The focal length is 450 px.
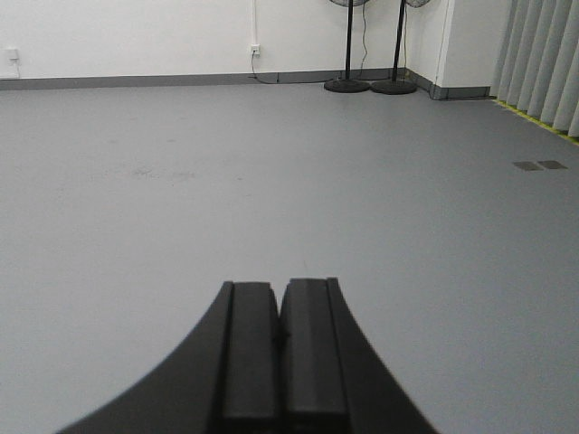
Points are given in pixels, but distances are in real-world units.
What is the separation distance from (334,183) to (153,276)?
0.99 m

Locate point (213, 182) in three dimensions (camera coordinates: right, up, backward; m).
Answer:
(-0.332, 0.075, -2.197)

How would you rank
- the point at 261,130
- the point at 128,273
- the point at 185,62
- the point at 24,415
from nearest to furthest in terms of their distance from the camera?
the point at 24,415 < the point at 128,273 < the point at 261,130 < the point at 185,62

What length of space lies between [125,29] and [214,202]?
231.7cm

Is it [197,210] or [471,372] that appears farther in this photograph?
[197,210]

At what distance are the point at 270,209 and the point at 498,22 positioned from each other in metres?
2.34

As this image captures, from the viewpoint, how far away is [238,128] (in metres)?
2.87

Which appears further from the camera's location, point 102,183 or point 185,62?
point 185,62

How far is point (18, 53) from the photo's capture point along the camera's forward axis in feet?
11.89

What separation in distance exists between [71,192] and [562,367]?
2.02 metres

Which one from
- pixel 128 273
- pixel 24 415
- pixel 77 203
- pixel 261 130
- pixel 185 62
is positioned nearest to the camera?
pixel 24 415

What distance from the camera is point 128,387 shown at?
3.529ft

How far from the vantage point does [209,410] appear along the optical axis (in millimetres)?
87

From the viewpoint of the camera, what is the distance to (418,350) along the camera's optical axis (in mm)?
1258

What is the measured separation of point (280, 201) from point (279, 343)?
190.6 cm

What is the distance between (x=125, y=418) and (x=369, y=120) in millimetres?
3016

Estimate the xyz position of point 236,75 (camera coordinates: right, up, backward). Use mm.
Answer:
(-387, 1048, -3857)

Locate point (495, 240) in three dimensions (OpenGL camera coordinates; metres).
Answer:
(0.815, -0.166, -1.732)

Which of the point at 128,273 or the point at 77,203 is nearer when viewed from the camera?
the point at 128,273

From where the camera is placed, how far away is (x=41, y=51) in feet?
11.91

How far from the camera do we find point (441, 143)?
2.62 metres

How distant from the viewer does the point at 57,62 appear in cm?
368.3

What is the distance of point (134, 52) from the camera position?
370.2 centimetres
